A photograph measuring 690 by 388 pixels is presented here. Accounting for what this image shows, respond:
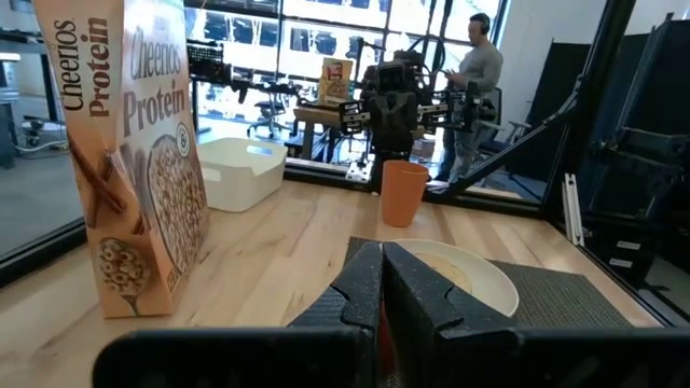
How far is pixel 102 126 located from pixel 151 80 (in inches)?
4.01

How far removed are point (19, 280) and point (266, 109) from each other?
4641 mm

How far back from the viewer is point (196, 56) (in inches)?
171.71

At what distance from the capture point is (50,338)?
286 millimetres

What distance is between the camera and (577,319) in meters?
0.41

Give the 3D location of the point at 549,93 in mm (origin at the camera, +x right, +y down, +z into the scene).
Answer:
(2492, -1294, 4298)

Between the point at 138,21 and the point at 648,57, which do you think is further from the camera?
the point at 648,57

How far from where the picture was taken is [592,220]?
737 millimetres

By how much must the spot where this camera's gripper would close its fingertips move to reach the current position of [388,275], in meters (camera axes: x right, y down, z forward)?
(0.000, 0.001, -0.022)

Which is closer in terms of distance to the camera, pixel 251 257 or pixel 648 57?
pixel 251 257

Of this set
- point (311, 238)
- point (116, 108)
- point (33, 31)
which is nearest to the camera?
point (116, 108)

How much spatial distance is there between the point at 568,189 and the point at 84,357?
791mm

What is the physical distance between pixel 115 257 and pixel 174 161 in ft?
0.46

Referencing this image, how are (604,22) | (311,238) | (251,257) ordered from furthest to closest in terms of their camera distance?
1. (604,22)
2. (311,238)
3. (251,257)

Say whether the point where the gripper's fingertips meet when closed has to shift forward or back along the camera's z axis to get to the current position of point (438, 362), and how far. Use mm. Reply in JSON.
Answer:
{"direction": "back", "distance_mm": 52}

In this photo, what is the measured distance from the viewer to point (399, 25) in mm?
4522

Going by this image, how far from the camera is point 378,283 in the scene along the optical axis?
0.251 feet

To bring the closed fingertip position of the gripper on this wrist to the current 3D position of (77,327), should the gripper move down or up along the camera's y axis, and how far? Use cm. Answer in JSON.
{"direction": "down", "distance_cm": 9.4}

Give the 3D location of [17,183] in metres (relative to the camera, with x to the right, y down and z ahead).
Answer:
(-2.374, -0.098, 2.480)

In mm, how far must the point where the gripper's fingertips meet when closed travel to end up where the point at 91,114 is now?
241

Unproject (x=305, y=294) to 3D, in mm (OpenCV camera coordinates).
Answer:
(-48, 109, 391)

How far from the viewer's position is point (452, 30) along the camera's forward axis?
4539 millimetres

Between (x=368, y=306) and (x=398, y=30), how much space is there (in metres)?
5.03

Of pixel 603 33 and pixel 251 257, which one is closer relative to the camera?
pixel 251 257

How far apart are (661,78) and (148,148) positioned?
11.910 feet

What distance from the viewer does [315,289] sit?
15.86 inches

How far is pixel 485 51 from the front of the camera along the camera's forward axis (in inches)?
124.49
